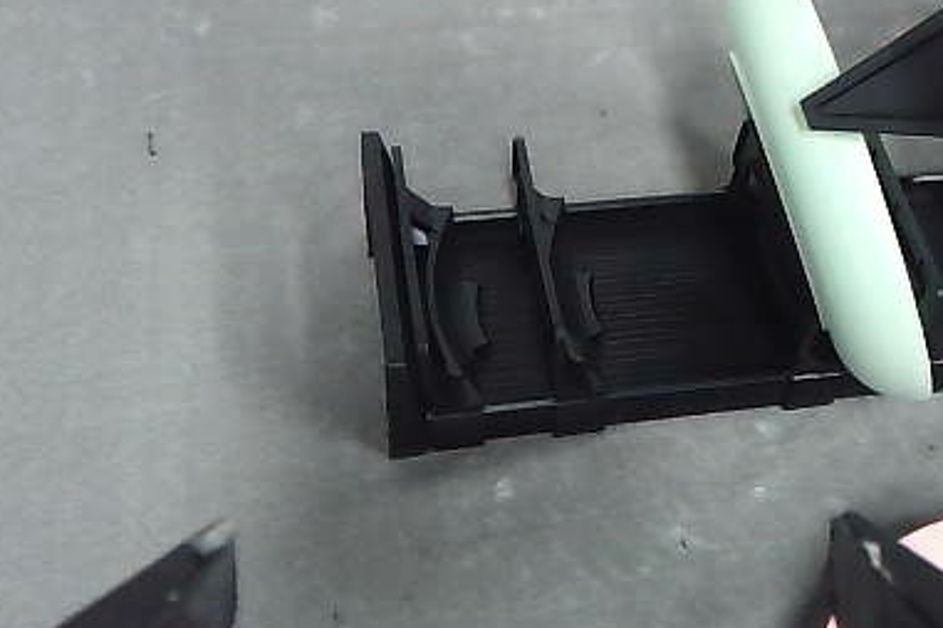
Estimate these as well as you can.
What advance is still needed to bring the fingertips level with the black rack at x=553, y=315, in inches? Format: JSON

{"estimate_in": 12.9}

